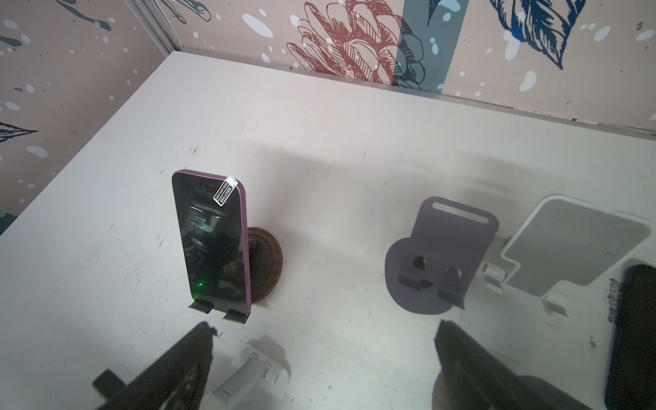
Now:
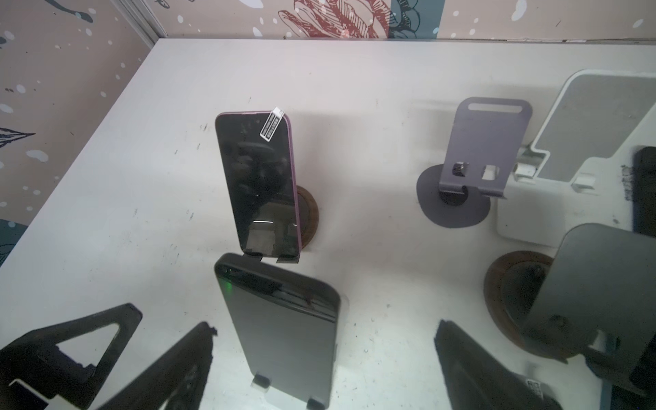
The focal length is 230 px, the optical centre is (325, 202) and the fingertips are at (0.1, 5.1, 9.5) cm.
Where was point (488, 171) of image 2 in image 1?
[452, 269]
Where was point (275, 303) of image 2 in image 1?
out of view
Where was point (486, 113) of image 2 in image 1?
[450, 215]
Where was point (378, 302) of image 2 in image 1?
[320, 380]
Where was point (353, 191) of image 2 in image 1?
[321, 250]
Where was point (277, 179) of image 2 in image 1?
[227, 242]
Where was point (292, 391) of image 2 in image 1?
out of view
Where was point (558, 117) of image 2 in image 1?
[530, 233]
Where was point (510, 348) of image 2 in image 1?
out of view
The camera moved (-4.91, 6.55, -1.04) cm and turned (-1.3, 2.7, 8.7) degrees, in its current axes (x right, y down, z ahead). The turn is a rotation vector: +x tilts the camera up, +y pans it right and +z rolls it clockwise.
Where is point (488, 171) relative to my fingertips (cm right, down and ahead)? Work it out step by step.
Match in image 1: (452, 269)
Lens distortion: small, but non-square pixels can throw off triangulation
Estimated depth ≈ 22.3 cm
Right of the camera ≈ 15.8 cm
Down from the camera ≈ -2.8 cm
Offset = (right, down, depth) − fingertips = (15.8, -2.8, 22.3) − (0.1, 5.1, 9.5) = (15.7, -7.9, 12.8) cm
Between the fingers? no
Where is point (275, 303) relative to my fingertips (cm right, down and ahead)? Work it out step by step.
Match in image 1: out of view, so can't triangulate
Estimated depth ≈ 12.3 cm
Right of the camera ≈ -2.7 cm
Down from the camera ≈ 5.1 cm
Offset = (right, down, depth) − fingertips = (-2.7, 5.1, 12.3) − (0.1, 5.1, 9.5) = (-2.8, 0.0, 2.8) cm
Between the fingers? no
